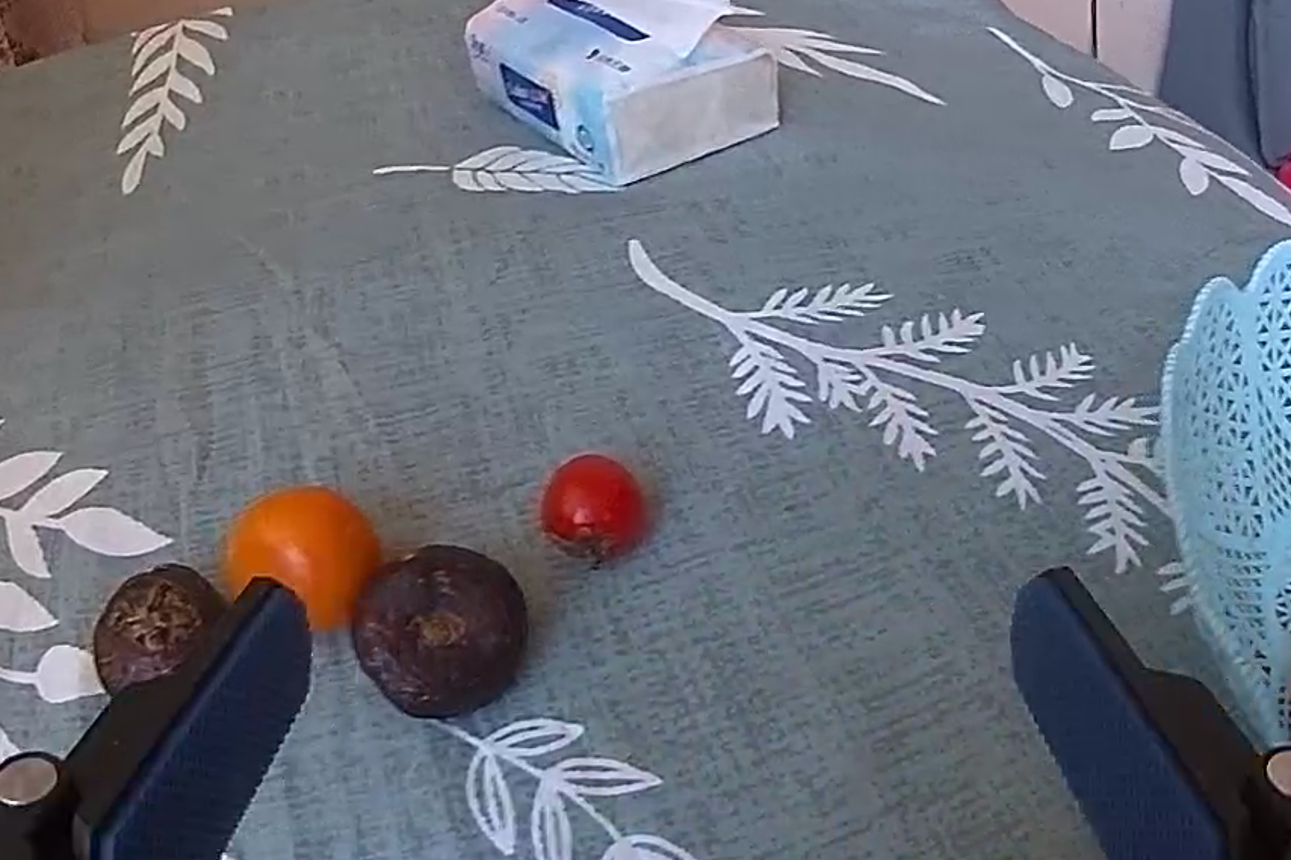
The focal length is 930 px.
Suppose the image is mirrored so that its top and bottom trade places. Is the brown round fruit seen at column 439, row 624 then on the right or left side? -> Left
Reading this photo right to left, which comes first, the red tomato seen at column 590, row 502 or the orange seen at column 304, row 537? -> The red tomato
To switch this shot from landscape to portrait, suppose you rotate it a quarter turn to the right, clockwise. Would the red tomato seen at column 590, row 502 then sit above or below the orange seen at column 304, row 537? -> Below
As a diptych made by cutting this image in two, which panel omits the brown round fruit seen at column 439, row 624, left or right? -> Right
